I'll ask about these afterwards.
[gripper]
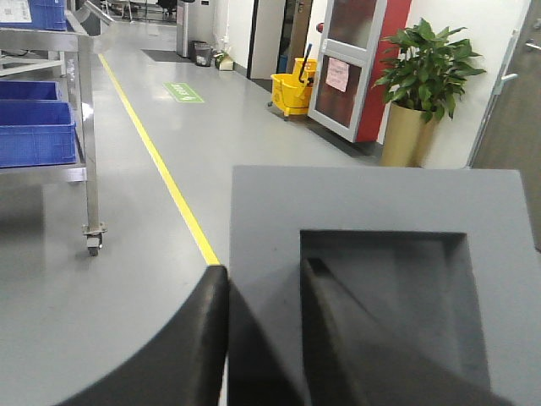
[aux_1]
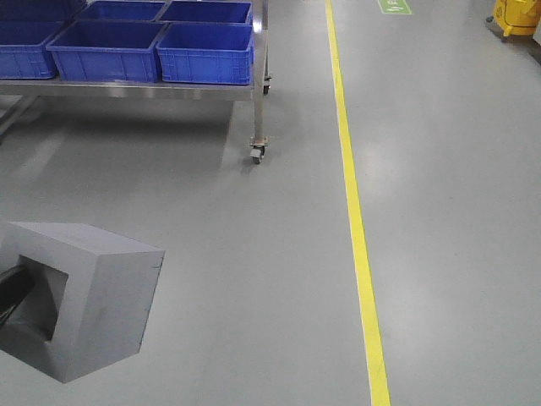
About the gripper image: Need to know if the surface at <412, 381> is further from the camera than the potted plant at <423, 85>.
no
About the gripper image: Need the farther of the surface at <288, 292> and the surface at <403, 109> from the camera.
surface at <403, 109>
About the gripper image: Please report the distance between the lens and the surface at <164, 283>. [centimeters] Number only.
166.2
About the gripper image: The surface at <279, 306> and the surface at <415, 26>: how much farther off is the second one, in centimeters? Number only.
248.8
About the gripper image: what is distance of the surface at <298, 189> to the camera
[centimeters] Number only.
12.7
